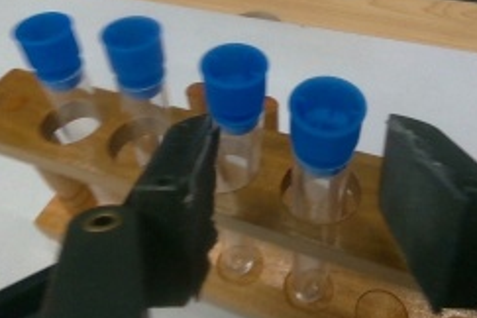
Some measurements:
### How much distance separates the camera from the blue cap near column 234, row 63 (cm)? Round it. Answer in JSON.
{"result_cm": 10}

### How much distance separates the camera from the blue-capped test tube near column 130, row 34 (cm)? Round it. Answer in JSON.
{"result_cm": 12}

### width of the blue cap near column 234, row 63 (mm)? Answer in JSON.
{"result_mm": 14}

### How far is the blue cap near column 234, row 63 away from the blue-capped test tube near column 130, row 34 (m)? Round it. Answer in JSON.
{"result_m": 0.03}

